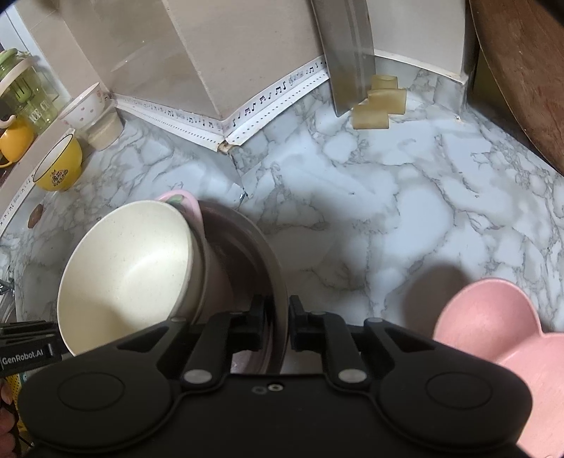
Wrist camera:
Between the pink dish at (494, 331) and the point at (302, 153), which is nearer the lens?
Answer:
pink dish at (494, 331)
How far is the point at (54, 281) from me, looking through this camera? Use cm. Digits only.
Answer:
28.4
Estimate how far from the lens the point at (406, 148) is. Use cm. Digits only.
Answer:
24.2
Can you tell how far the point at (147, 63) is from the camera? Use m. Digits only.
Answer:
0.206
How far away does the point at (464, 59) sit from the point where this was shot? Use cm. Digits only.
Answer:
18.9
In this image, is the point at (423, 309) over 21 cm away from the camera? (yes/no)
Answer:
No
